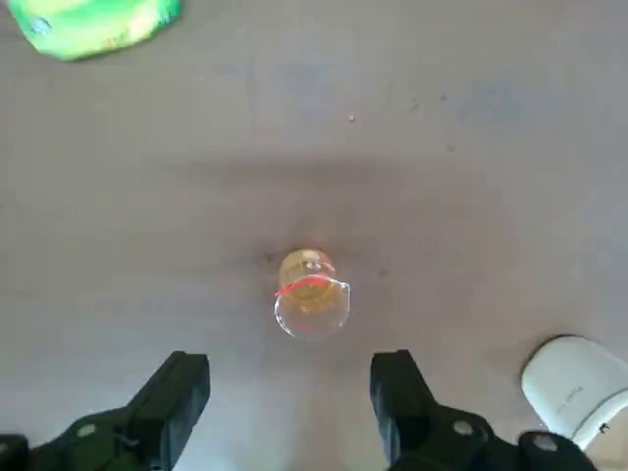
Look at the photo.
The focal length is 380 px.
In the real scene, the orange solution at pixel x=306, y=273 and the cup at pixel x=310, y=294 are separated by 2.7 inches, point to point.
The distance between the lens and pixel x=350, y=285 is 19.6 inches.
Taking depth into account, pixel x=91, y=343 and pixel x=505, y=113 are 23.4 inches apart.
